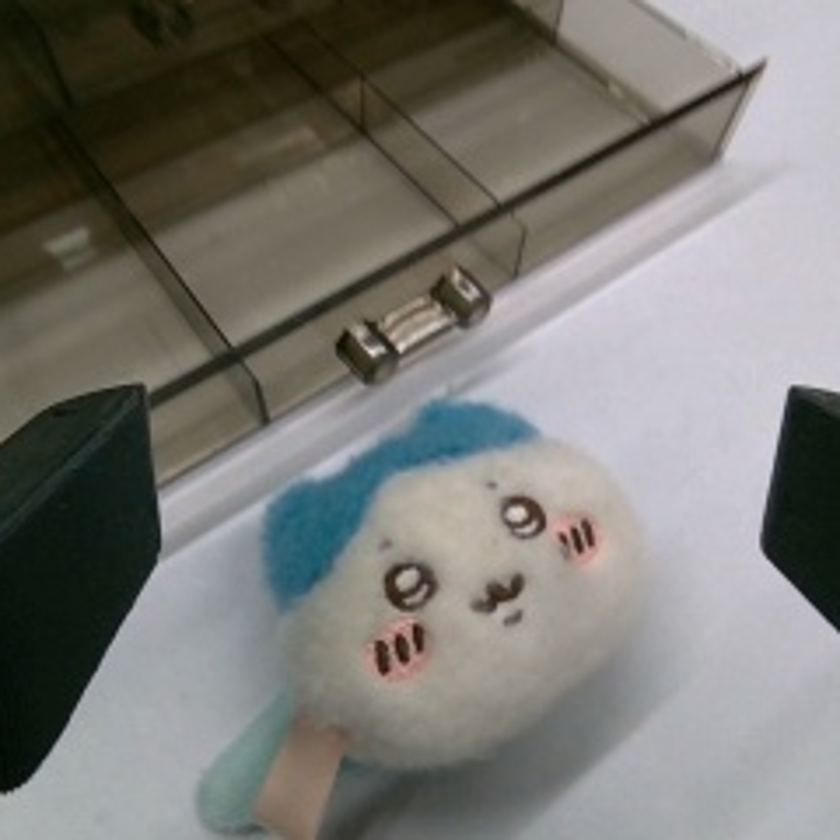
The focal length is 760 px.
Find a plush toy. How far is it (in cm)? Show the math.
Location: (456, 558)
Opposite edges: (309, 482), (471, 756)
Apparent size = √((471 − 309)² + (756 − 482)²) = 318 px
Real size ≈ 5.0 cm
Depth = focal length × real size ÷ apparent size = 760 × 5.0 ÷ 318 = 11.9 cm
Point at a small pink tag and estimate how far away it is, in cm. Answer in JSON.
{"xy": [306, 761], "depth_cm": 11.4}
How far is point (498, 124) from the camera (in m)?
0.22
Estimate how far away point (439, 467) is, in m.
0.12
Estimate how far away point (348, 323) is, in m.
0.15
